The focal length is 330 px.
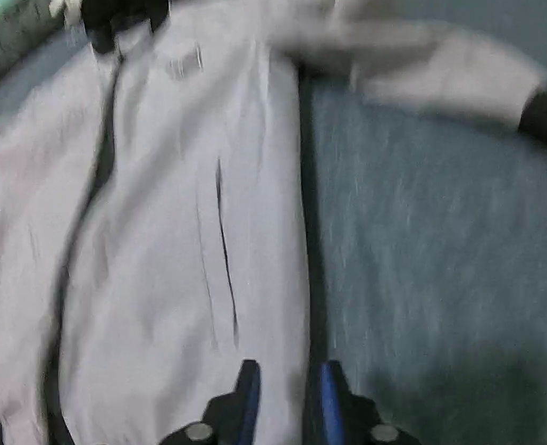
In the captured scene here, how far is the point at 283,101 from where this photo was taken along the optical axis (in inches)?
9.40

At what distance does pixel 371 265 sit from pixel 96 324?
0.620ft

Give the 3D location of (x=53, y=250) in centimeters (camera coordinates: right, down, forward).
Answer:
(-20.1, 1.7, 24.9)

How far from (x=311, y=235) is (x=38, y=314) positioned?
23.7 cm

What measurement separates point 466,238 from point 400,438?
0.465ft

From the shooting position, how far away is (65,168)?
0.984 feet

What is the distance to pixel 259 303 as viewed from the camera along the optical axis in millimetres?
173

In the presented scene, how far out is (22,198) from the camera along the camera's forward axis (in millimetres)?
310

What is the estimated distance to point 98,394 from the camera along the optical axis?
0.575 ft

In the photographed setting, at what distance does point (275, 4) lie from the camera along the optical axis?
330 mm

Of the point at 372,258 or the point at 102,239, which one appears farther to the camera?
the point at 102,239

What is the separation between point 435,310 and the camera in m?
0.156

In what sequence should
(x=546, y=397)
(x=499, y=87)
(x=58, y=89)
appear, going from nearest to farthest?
(x=546, y=397) → (x=499, y=87) → (x=58, y=89)

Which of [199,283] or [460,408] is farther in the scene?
[199,283]

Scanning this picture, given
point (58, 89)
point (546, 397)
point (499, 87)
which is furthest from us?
point (58, 89)

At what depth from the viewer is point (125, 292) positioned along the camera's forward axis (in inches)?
8.08

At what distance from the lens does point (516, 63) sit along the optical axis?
21.3 cm

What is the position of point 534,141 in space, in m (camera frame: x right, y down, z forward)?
(0.193, -0.072, 0.183)

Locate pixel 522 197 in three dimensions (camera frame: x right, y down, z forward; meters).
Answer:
(0.162, -0.024, 0.169)

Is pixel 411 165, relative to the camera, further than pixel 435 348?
Yes

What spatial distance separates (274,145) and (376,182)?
2.82 inches

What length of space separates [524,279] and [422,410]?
9.7 cm

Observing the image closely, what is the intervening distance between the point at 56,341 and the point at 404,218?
0.277 meters
